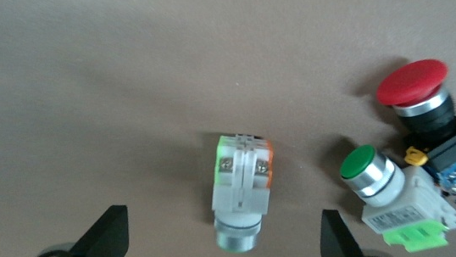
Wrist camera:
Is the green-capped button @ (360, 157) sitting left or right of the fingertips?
right

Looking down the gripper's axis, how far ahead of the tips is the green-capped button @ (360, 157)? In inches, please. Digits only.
0.9

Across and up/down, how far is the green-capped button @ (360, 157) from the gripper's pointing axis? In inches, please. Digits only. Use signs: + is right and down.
2.9, -1.2

